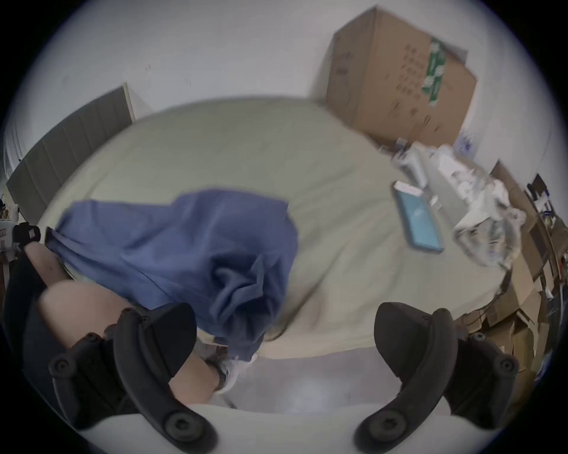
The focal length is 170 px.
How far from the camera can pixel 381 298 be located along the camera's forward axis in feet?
0.556

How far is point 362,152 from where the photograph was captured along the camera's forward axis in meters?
0.390

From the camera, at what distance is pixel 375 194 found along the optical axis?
0.284 meters

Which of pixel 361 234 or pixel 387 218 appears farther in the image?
pixel 387 218

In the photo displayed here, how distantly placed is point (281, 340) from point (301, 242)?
118mm

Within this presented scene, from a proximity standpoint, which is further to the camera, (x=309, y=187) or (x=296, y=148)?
(x=296, y=148)

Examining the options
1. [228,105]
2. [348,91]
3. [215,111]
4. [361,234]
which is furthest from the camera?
[228,105]

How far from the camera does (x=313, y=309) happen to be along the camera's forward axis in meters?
0.163

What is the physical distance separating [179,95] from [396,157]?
4.470ft

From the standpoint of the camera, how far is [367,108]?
1.451 ft

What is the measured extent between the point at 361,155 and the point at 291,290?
1.245ft

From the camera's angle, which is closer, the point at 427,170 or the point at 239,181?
the point at 239,181

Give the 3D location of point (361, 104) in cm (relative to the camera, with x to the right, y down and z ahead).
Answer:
(26.7, -42.2, 43.7)

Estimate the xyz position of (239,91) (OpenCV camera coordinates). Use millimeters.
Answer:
(-292, -887, 842)

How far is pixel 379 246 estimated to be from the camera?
21.5 cm

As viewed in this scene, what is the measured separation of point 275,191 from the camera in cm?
26.4

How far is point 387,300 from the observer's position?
0.167 meters

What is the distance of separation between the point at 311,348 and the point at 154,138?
28.07 inches

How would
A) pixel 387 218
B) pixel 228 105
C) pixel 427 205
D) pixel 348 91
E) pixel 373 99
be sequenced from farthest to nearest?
pixel 228 105, pixel 348 91, pixel 373 99, pixel 427 205, pixel 387 218

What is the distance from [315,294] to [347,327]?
0.172ft

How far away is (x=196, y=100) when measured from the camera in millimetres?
846

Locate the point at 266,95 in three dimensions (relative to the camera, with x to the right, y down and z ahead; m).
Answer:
(-0.109, -0.809, 0.824)

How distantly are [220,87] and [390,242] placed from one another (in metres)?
1.252
